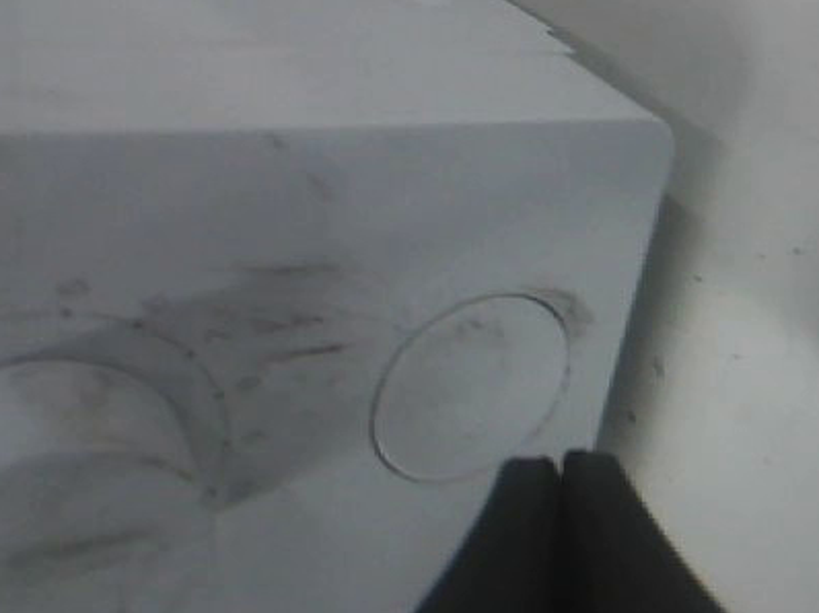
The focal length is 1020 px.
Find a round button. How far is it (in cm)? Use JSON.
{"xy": [474, 385], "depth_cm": 16.0}
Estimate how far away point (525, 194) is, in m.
0.149
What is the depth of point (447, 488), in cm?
16.9
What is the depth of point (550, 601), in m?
0.095
